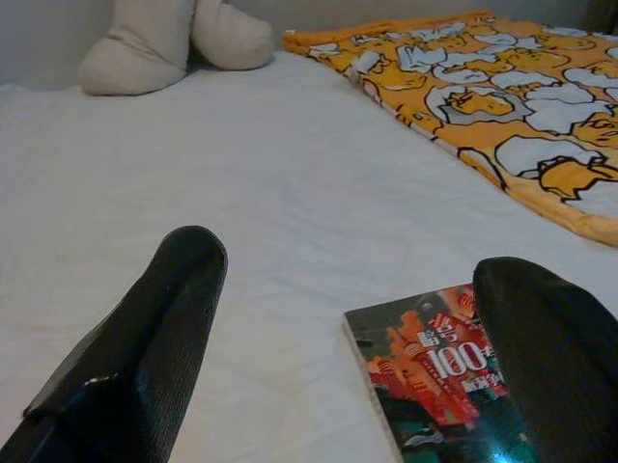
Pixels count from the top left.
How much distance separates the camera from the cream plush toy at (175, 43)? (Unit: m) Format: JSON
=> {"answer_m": 0.922}
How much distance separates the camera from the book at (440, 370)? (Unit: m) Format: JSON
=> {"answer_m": 0.314}
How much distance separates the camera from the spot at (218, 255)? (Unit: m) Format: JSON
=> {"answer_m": 0.096}
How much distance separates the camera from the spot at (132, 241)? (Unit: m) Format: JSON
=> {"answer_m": 0.474}
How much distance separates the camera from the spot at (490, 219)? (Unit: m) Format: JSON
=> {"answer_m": 0.470}
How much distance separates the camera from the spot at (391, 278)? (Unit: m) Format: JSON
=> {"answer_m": 0.403}
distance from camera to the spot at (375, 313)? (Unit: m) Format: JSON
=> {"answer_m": 0.363}
